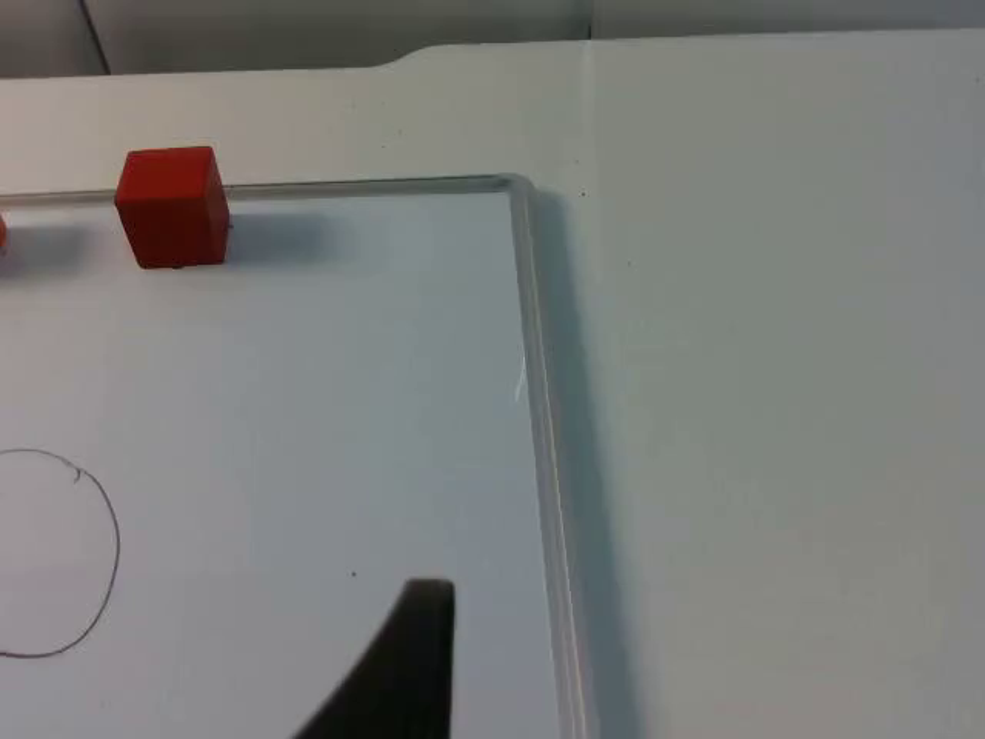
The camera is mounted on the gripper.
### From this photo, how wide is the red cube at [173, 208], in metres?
about 0.060 m

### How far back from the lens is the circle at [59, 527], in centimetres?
about 44.1 cm

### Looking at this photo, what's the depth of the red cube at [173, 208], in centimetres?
about 52.5 cm

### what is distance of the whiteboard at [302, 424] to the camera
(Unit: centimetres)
about 48.0 cm

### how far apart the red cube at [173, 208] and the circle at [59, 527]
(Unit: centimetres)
about 18.7 cm

